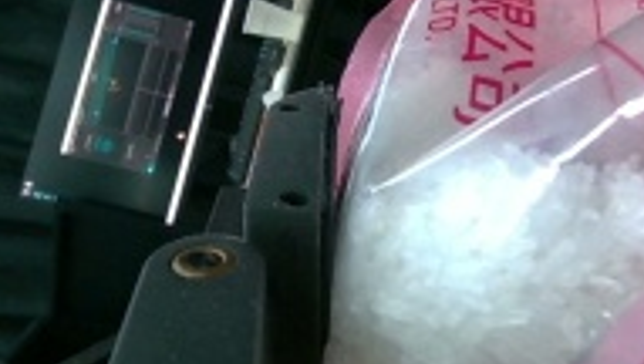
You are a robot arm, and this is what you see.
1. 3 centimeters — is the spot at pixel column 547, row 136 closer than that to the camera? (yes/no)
no
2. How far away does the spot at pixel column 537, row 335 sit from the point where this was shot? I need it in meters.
Roughly 0.070 meters.
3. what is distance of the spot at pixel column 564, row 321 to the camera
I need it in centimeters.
Maybe 6.8 centimeters.
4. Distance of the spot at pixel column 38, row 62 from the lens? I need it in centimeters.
203.6 centimeters from the camera.
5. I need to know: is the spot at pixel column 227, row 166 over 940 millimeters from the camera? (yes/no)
yes
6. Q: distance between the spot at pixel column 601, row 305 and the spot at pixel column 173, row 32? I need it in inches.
Somewhere around 67.0 inches.
